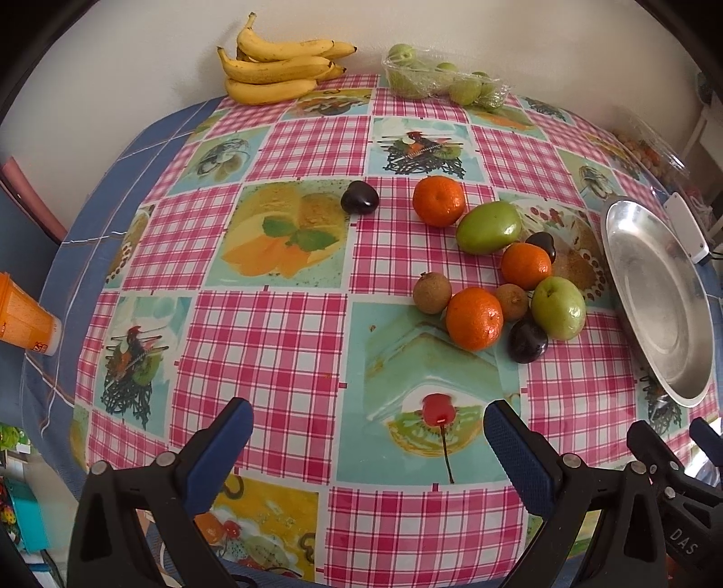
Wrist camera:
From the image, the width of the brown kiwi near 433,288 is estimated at 0.023 m.
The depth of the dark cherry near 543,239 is 0.180 m.
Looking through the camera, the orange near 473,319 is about 0.150 m away.
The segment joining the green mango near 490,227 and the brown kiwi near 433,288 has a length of 0.066 m.
